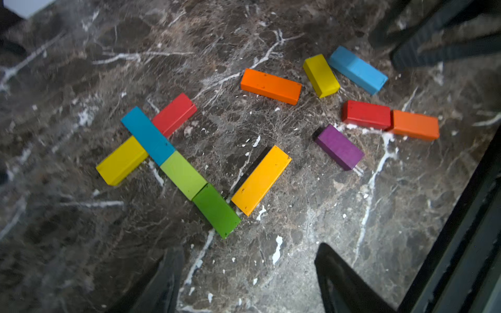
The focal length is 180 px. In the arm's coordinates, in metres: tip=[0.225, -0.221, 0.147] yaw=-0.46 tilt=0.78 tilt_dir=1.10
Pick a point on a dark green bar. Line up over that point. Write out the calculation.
Dark green bar: pixel (216, 210)
Where the gripper would land: (245, 229)
Offset right in the picture ≈ -0.034 m
Offset up in the picture ≈ 0.022 m
Picture right, in the arm's axes = (cos(yaw), sin(yaw)) = (cos(-0.46), sin(-0.46)) = (0.896, -0.444)
Picture up, in the arm's axes = (-sin(yaw), cos(yaw)) = (0.444, 0.896)
Move = offset right × picture right + offset up × picture up = -0.034 × (0.896, -0.444) + 0.022 × (0.444, 0.896) = (-0.021, 0.035) m
New position = tip + move = (0.225, -0.221) + (-0.021, 0.035) = (0.204, -0.186) m
Distance to move = √((-0.021)² + 0.035²) = 0.041 m
Lined up already (within 0.02 m)? 0.041 ≥ 0.02, so no
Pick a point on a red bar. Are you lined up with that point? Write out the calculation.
Red bar: pixel (175, 115)
Where the gripper would land: (245, 229)
Offset right in the picture ≈ -0.100 m
Offset up in the picture ≈ 0.143 m
Picture right, in the arm's axes = (cos(yaw), sin(yaw)) = (cos(-0.46), sin(-0.46)) = (0.896, -0.444)
Picture up, in the arm's axes = (-sin(yaw), cos(yaw)) = (0.444, 0.896)
Move = offset right × picture right + offset up × picture up = -0.100 × (0.896, -0.444) + 0.143 × (0.444, 0.896) = (-0.026, 0.173) m
New position = tip + move = (0.225, -0.221) + (-0.026, 0.173) = (0.199, -0.048) m
Distance to move = √((-0.026)² + 0.173²) = 0.175 m
Lined up (within 0.02 m)? 0.175 ≥ 0.02, so no
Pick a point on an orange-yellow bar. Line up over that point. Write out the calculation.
Orange-yellow bar: pixel (261, 180)
Where the gripper would land: (245, 229)
Offset right in the picture ≈ 0.021 m
Offset up in the picture ≈ 0.056 m
Picture right, in the arm's axes = (cos(yaw), sin(yaw)) = (cos(-0.46), sin(-0.46)) = (0.896, -0.444)
Picture up, in the arm's axes = (-sin(yaw), cos(yaw)) = (0.444, 0.896)
Move = offset right × picture right + offset up × picture up = 0.021 × (0.896, -0.444) + 0.056 × (0.444, 0.896) = (0.044, 0.041) m
New position = tip + move = (0.225, -0.221) + (0.044, 0.041) = (0.269, -0.180) m
Distance to move = √(0.044² + 0.041²) = 0.060 m
Lined up already (within 0.02 m)? 0.060 ≥ 0.02, so no
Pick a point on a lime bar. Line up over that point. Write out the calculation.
Lime bar: pixel (182, 175)
Where the gripper would land: (245, 229)
Offset right in the picture ≈ -0.081 m
Offset up in the picture ≈ 0.062 m
Picture right, in the arm's axes = (cos(yaw), sin(yaw)) = (cos(-0.46), sin(-0.46)) = (0.896, -0.444)
Picture up, in the arm's axes = (-sin(yaw), cos(yaw)) = (0.444, 0.896)
Move = offset right × picture right + offset up × picture up = -0.081 × (0.896, -0.444) + 0.062 × (0.444, 0.896) = (-0.045, 0.092) m
New position = tip + move = (0.225, -0.221) + (-0.045, 0.092) = (0.180, -0.129) m
Distance to move = √((-0.045)² + 0.092²) = 0.102 m
Lined up already (within 0.02 m)? 0.102 ≥ 0.02, so no
